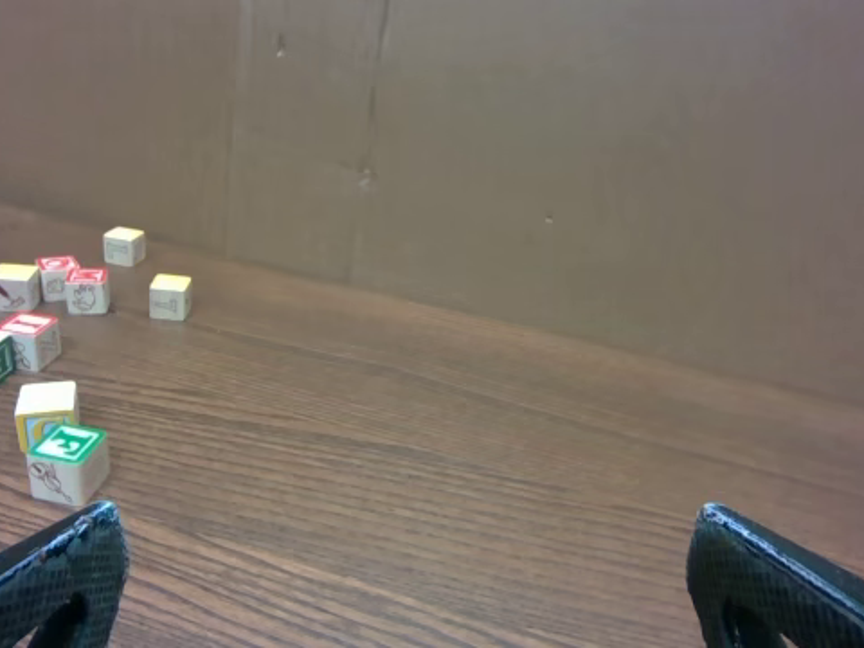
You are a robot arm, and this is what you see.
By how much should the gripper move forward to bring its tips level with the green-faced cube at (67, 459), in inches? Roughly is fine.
7 inches

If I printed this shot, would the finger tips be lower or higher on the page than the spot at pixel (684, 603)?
higher

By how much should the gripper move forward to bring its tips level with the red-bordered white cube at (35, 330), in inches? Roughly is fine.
12 inches

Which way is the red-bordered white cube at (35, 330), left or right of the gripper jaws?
left

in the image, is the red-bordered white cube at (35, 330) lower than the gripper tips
no

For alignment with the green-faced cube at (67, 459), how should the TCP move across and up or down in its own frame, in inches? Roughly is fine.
7 inches left, 5 inches down

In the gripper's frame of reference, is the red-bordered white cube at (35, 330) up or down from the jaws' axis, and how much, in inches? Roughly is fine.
4 inches down

